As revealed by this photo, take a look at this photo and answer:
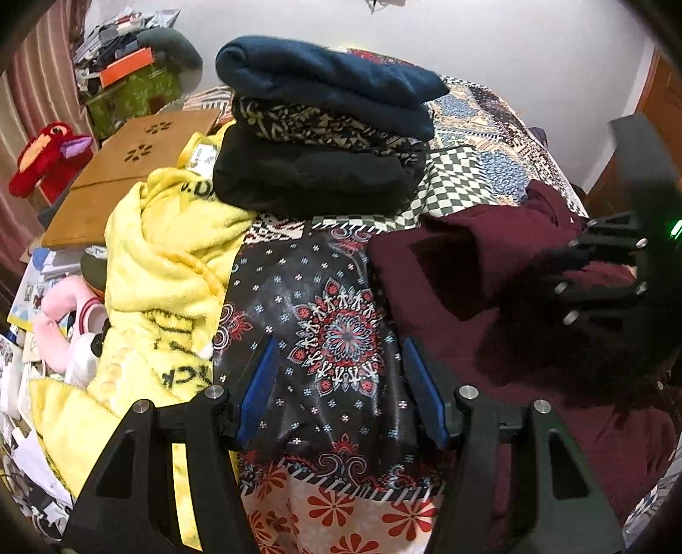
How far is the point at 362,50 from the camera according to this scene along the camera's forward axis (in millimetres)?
533

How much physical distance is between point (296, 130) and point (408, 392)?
10.07 inches

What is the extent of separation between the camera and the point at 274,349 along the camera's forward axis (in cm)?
10.8

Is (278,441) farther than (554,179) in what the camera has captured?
No

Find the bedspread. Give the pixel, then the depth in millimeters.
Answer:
(470,169), 360 millimeters

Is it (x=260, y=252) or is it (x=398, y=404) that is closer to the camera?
(x=398, y=404)

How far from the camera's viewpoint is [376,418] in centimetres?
18.9

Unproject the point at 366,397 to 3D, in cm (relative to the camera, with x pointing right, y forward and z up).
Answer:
(2.1, 20.2, -10.0)

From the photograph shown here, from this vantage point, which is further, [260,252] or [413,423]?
[260,252]

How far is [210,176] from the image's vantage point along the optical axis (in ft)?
0.963

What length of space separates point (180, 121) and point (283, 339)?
28.21 inches

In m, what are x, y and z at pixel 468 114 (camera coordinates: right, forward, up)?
(0.336, 0.540, 0.427)

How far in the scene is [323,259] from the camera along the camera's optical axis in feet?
0.845

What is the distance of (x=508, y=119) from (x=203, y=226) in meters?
0.779

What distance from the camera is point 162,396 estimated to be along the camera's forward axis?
0.503ft

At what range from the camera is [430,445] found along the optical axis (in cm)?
15.3

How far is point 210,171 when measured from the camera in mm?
296

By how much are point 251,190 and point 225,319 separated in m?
0.142
